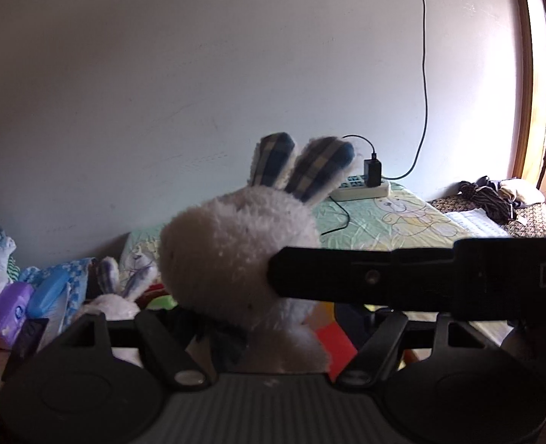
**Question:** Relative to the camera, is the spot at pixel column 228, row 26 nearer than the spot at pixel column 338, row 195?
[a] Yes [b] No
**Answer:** a

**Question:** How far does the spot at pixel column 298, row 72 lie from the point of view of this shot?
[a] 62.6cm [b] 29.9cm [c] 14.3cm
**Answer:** a

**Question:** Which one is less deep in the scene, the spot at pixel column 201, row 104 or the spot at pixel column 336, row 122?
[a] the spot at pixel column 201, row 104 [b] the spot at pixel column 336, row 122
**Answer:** a

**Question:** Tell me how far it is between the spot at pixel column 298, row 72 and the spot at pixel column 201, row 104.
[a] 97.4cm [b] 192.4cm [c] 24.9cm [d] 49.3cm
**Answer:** c

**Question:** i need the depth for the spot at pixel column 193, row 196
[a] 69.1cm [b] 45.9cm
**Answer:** a

